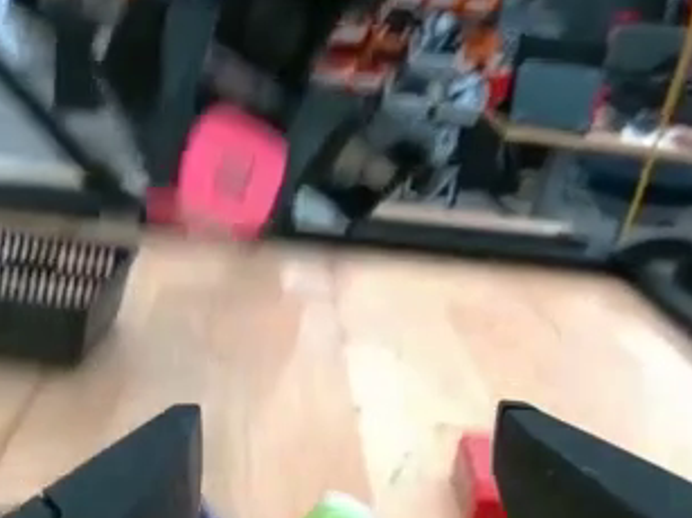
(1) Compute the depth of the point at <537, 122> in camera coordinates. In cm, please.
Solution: approx. 225 centimetres
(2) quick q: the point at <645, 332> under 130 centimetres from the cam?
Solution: yep
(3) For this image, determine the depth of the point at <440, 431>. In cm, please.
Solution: approx. 43 centimetres
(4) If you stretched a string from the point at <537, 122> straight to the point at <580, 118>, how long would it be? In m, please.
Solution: approx. 0.12 metres
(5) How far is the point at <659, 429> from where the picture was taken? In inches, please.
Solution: approx. 19 inches
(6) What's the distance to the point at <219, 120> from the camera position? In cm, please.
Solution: approx. 25 centimetres
